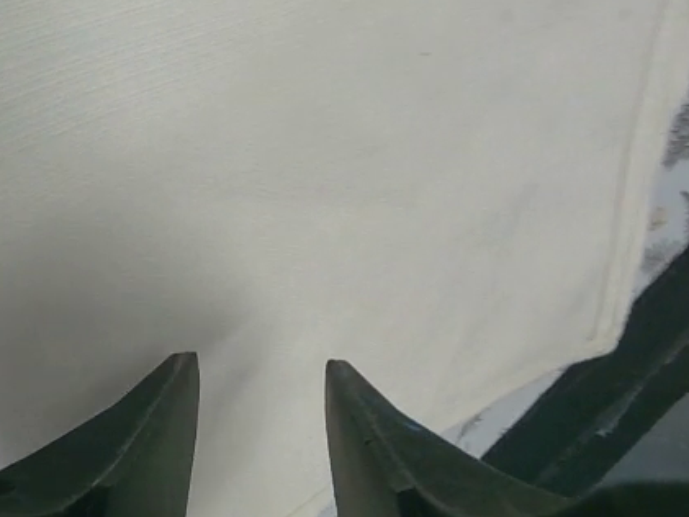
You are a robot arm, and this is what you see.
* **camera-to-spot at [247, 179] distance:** 15.4 centimetres
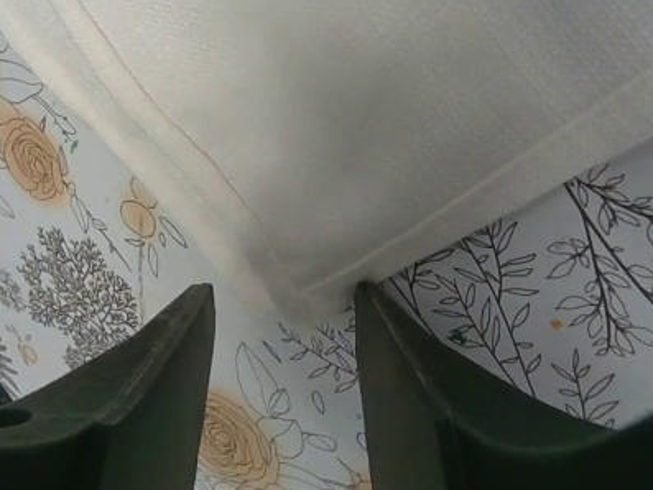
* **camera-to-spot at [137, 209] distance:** 17.8 centimetres
